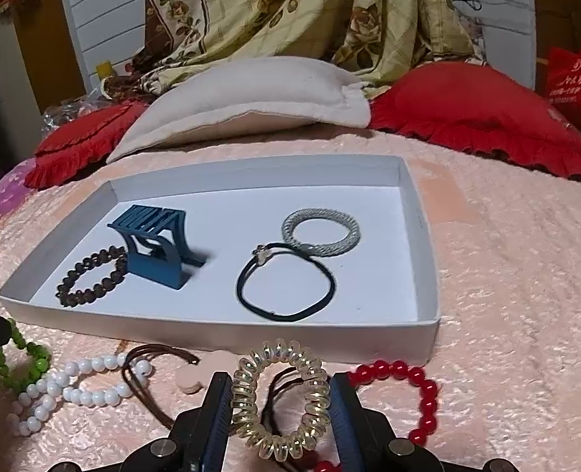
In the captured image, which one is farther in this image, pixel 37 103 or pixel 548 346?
pixel 37 103

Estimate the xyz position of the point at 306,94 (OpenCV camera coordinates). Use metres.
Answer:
(0.022, -0.193, 0.434)

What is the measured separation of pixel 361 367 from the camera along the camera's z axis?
0.515ft

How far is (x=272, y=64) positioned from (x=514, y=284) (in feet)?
1.535

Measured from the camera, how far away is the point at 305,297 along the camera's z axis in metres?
0.207

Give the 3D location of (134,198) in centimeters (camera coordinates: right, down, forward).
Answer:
(-18.6, -5.1, 38.0)

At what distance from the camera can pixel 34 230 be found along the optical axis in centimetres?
36.1

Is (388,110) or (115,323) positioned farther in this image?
(388,110)

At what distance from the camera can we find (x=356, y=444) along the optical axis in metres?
0.073

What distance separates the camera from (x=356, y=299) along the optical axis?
0.201 metres

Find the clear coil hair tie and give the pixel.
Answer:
[279,399]

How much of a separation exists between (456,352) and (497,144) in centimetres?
33.4

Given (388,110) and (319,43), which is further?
(319,43)

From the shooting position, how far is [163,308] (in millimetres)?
215

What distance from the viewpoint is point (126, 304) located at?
0.224 m

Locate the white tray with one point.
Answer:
(217, 333)

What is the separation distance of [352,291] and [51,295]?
0.847ft

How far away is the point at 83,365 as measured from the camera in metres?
0.169
